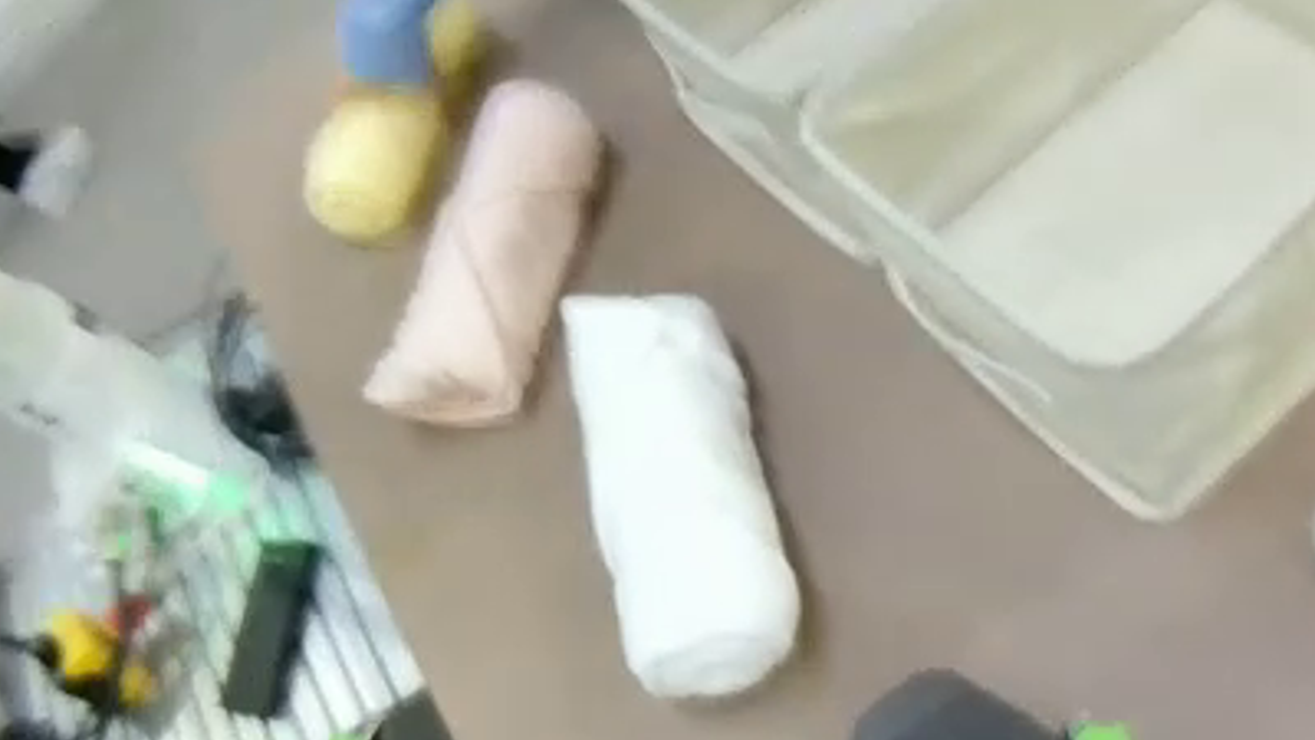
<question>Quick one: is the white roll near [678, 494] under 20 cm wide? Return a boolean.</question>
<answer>True</answer>
